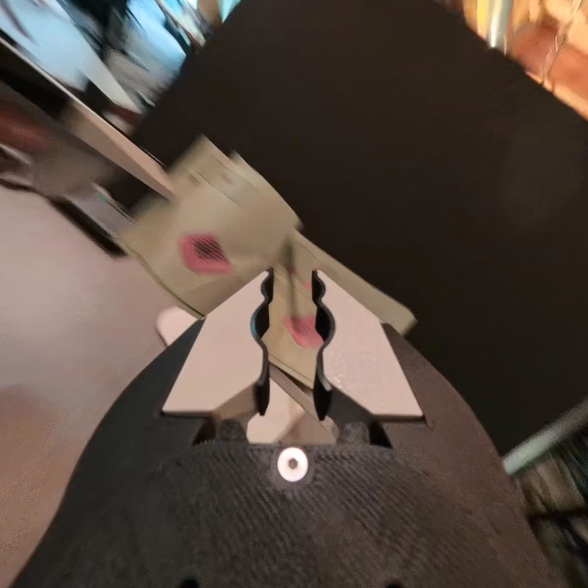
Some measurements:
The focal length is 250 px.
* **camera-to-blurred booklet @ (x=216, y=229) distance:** 17.0 cm.
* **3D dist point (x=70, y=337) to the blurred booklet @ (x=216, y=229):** 22.1 cm.
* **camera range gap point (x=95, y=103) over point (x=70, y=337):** 19.8 cm.
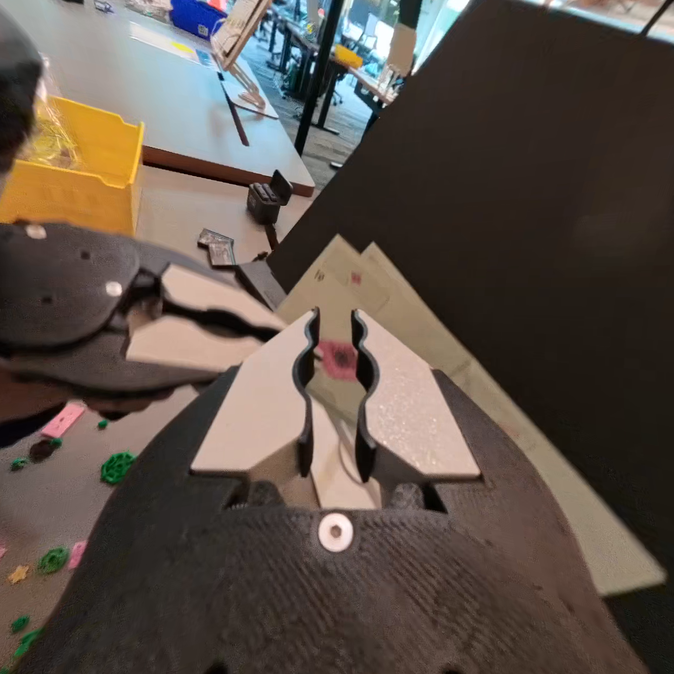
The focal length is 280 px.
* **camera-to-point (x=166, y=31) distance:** 118.5 cm.
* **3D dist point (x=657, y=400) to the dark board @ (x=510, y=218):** 12.9 cm.
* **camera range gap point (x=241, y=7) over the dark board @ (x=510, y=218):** 69.7 cm.
